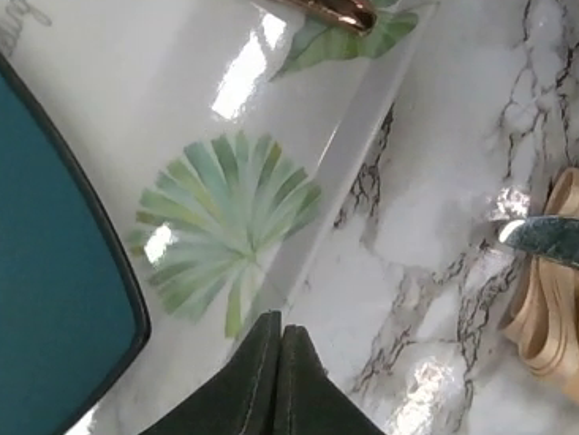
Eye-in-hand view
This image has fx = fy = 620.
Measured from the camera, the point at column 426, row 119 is 0.236 meters away.
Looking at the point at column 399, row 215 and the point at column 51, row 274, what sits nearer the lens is the point at column 51, row 274.
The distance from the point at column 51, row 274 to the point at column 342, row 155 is 0.105 meters.
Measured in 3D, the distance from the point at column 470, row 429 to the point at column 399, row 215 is 0.088 meters.
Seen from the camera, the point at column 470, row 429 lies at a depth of 0.233 meters.
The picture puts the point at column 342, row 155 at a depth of 0.223 meters.
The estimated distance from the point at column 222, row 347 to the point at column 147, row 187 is 0.062 meters.
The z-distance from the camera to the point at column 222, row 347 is 0.222 meters.
